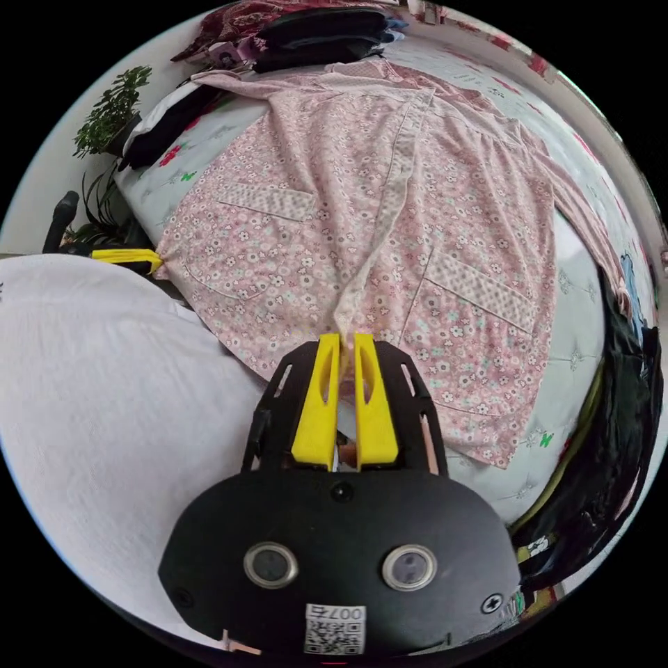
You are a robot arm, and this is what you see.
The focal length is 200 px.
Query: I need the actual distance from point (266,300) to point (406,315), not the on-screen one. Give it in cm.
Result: Looks like 13.8 centimeters.
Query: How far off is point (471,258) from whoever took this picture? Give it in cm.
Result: Roughly 16.5 centimeters from the viewpoint.
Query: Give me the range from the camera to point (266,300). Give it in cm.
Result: Around 19.1 centimeters.
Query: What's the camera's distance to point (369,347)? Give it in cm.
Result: Point (369,347) sits about 10.3 centimeters away.
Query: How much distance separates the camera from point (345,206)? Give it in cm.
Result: Roughly 17.2 centimeters from the viewpoint.
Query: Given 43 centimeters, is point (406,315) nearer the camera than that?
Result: yes
